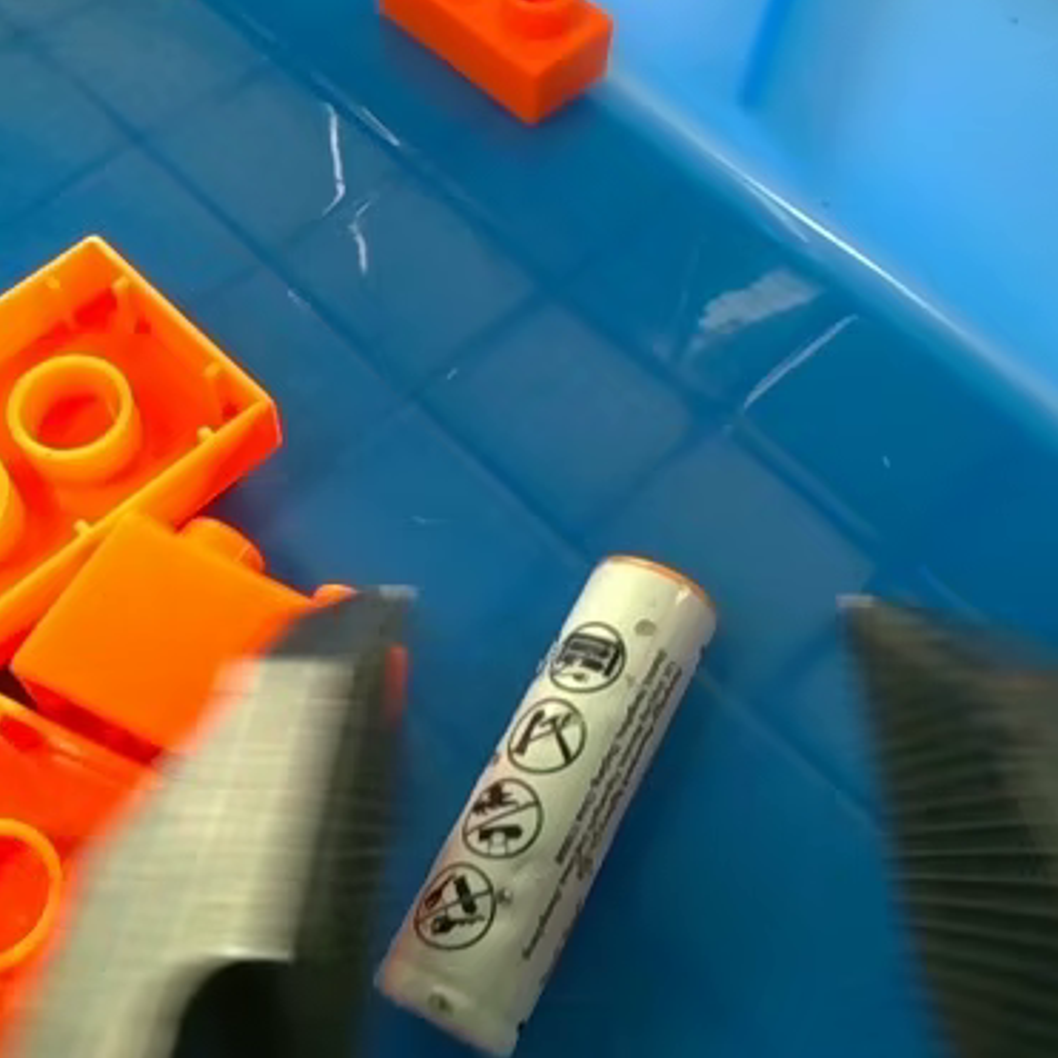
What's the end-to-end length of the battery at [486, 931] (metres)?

0.053

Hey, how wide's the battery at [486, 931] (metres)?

0.014

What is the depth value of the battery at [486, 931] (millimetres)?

107

